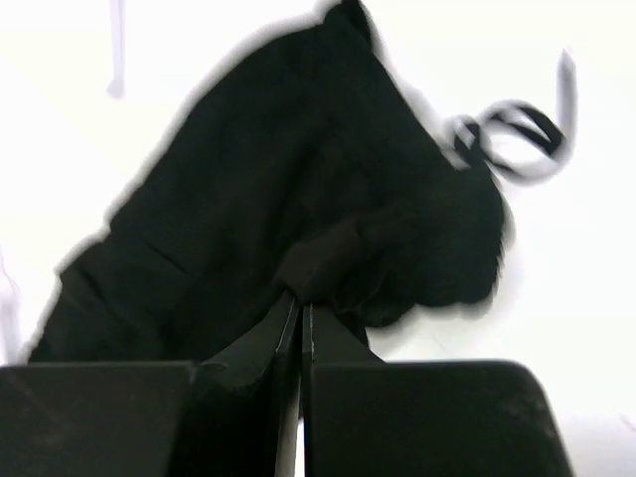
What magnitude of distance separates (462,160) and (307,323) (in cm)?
18.2

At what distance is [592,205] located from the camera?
0.228 metres

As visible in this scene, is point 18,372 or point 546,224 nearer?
point 18,372

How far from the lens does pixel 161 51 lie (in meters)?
0.305

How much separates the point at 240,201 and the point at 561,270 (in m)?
0.224

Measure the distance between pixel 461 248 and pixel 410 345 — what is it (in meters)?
0.100

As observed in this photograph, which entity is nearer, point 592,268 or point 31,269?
point 592,268

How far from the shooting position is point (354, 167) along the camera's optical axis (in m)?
0.262

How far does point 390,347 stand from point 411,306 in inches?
2.33

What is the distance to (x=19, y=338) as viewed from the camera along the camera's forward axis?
526 mm

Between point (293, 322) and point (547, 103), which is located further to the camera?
point (547, 103)

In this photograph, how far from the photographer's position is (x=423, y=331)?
294 millimetres

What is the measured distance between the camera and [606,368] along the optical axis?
0.253 m

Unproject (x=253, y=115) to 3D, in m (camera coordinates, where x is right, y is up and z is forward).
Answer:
(-0.048, 0.091, 0.283)

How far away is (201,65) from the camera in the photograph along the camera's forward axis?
0.973 feet

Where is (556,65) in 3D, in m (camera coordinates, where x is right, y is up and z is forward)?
(0.131, 0.097, 0.214)

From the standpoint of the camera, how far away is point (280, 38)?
26.5 centimetres

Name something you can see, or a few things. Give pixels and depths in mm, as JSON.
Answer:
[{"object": "drawstring", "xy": [512, 134], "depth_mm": 232}]
